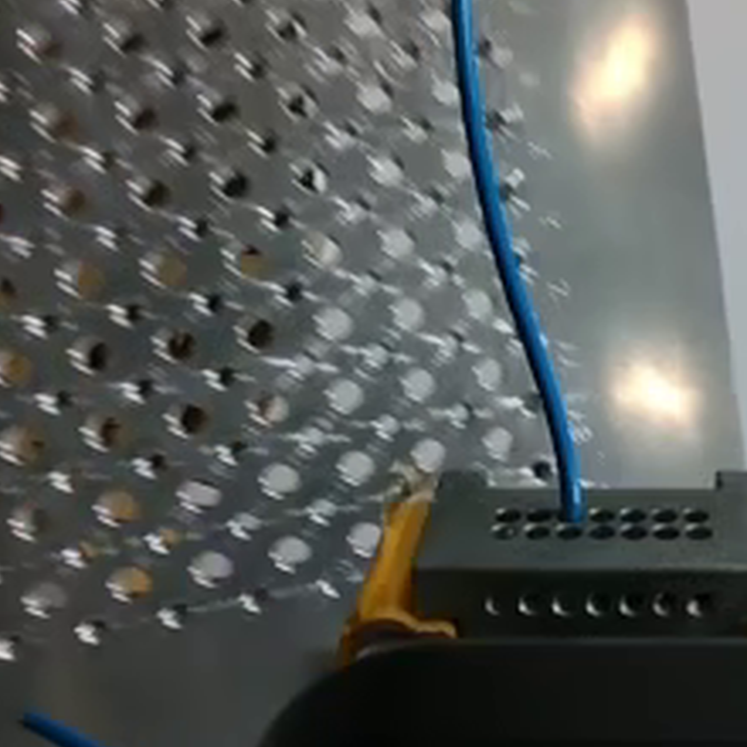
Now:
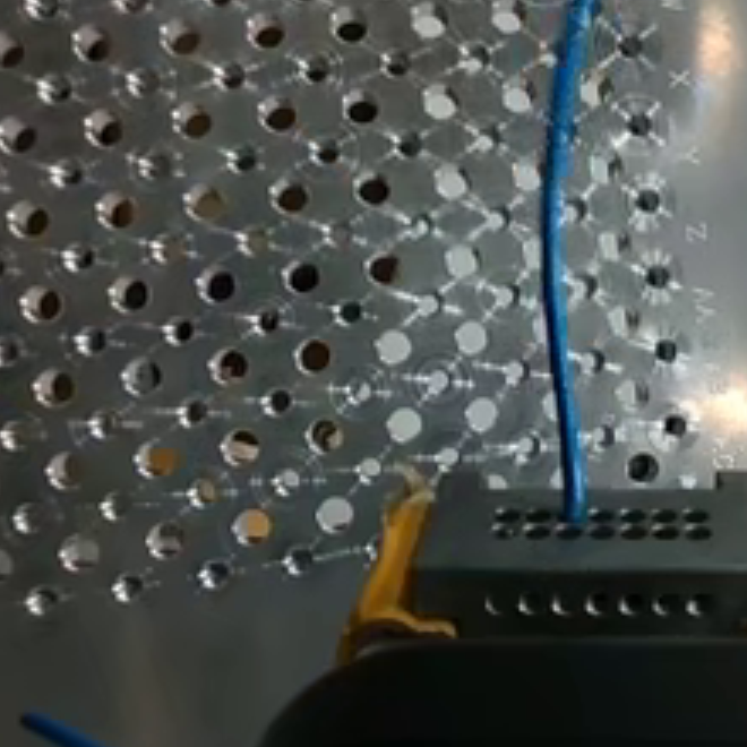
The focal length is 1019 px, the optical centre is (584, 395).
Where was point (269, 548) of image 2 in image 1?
[151, 604]
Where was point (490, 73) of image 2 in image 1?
[354, 145]
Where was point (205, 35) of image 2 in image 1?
[73, 116]
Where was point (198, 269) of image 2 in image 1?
[72, 340]
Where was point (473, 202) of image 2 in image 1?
[342, 267]
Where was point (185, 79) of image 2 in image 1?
[54, 158]
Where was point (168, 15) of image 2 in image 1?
[35, 97]
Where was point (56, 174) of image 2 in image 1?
out of view
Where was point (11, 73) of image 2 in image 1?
out of view
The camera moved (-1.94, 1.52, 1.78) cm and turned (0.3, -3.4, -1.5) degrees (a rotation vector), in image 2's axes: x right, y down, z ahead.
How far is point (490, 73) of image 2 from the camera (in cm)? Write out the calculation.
Same point in image 1: (354, 145)
Lens distortion: small
Corrected for the turn = (354, 145) rotated by (-0.3, 3.4, 1.5) degrees = (423, 148)
Disparity in y = 148 - 73 = 75 px
Pixels from centre = 148 - 395 = -247 px
Depth = (focal length · move down - pixels from centre · move ahead) / disparity = (1019 · 1.52 - (-247) · 1.78) / 75 = (1548.88 - (-439.66)) / 75 = 1988.54 / 75 = 26.5 cm
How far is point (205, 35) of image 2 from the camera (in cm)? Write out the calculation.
Same point in image 1: (73, 116)
Lens distortion: small
Corrected for the turn = (73, 116) rotated by (-0.3, 3.4, 1.5) degrees = (154, 117)
Disparity in y = 117 - 35 = 82 px
Pixels from centre = 117 - 395 = -278 px
Depth = (focal length · move down - pixels from centre · move ahead) / disparity = (1019 · 1.52 - (-278) · 1.78) / 82 = (1548.88 - (-494.84)) / 82 = 2043.72 / 82 = 24.9 cm
